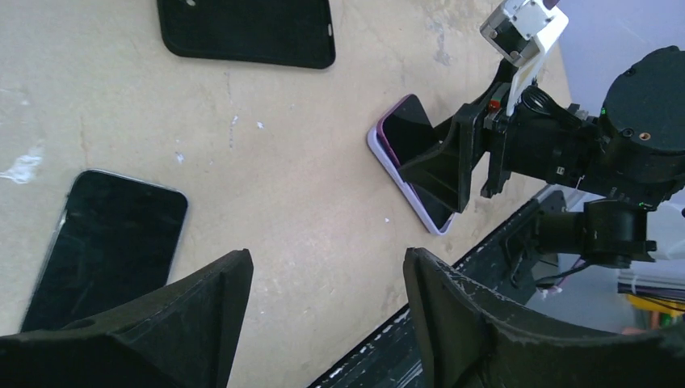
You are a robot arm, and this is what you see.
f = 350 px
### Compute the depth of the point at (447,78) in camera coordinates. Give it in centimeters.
44.4 centimetres

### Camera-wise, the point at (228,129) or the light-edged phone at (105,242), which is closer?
the light-edged phone at (105,242)

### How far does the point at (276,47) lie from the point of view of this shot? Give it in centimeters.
30.3 centimetres

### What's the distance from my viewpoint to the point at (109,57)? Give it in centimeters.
23.4 centimetres

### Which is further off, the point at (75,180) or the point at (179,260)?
the point at (179,260)

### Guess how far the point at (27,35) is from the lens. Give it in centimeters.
21.1 centimetres

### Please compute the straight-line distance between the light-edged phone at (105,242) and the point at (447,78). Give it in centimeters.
40.5 centimetres

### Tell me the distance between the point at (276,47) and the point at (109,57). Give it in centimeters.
12.7 centimetres

